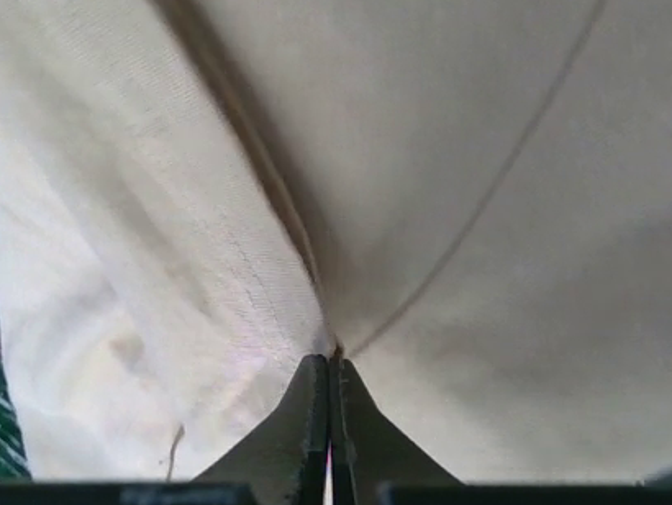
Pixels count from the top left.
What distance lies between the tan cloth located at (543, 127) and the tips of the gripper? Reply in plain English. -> Distance from the claw tips to the tan cloth is estimated at 73 millimeters.
